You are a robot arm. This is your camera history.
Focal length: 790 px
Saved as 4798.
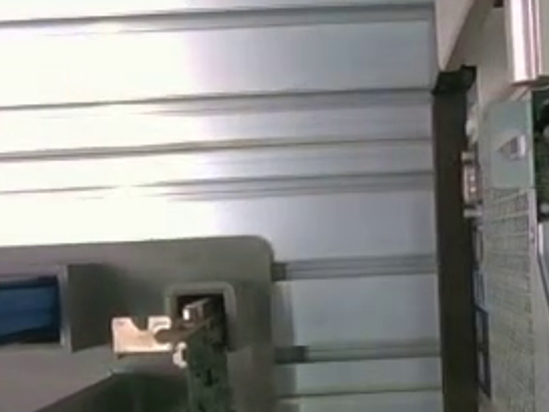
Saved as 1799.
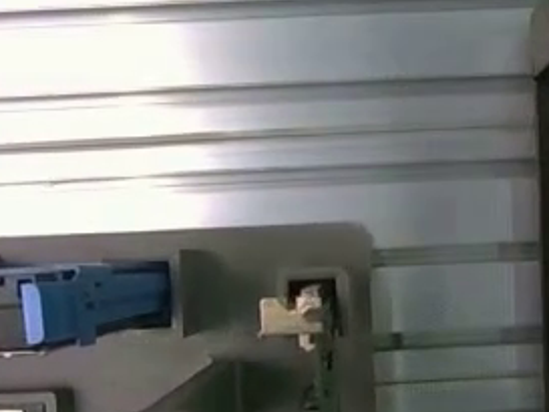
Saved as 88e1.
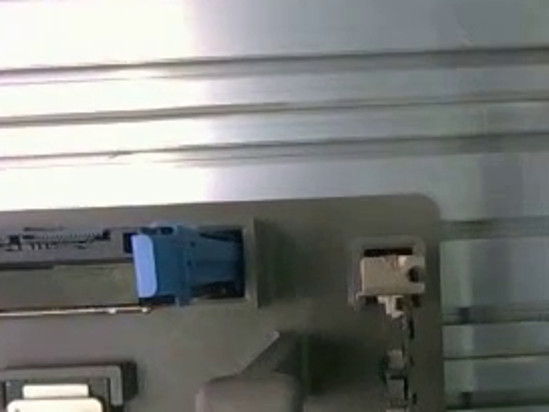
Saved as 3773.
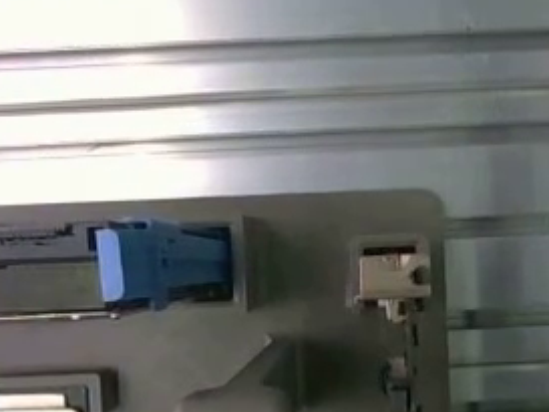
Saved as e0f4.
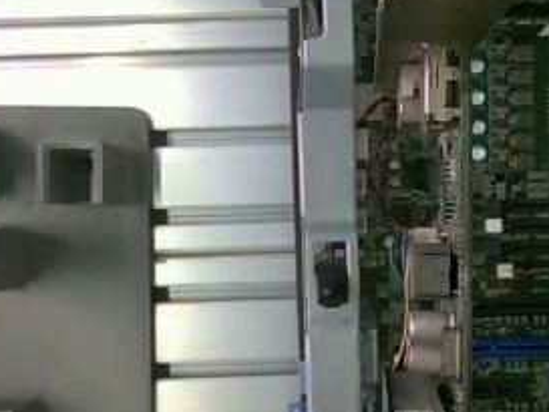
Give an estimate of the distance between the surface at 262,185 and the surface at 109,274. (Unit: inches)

3.5

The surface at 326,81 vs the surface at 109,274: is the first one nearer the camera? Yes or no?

Yes

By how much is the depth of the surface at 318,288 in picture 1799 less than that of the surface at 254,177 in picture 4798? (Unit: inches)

2.2

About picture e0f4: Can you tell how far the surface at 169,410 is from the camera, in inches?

16.5

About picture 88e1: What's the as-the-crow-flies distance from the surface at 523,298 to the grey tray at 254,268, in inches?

5.0

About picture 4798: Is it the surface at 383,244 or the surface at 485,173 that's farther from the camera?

surface at 383,244

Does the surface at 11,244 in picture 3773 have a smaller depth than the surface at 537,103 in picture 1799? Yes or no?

Yes

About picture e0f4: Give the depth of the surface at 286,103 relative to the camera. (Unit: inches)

16.2

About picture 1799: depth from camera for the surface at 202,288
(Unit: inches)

14.4

